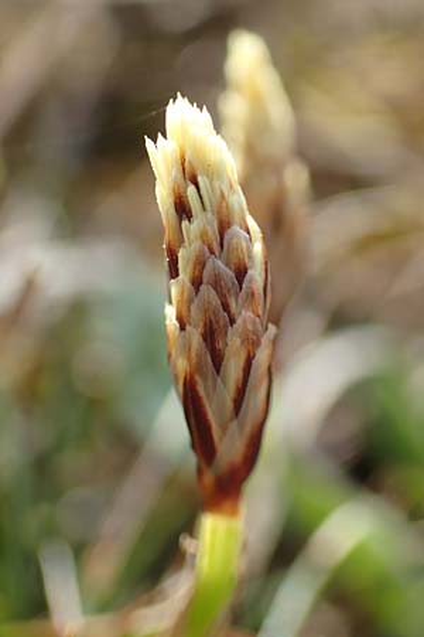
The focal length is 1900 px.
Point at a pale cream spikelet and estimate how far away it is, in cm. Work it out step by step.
Position in the image: (214, 302)
Opposite edges: (183, 98), (236, 508)
Span in pixels = sqrt((236 - 183)**2 + (508 - 98)**2) = 413 px
Physical span ~ 1.4 cm
Depth = focal length * physical span / span in pixels = 1900 * 1.4 / 413 = 6.4 cm
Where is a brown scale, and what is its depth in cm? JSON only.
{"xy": [198, 421], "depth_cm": 6.7}
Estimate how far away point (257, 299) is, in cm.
6.5
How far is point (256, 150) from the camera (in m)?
0.087
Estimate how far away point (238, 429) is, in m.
0.068
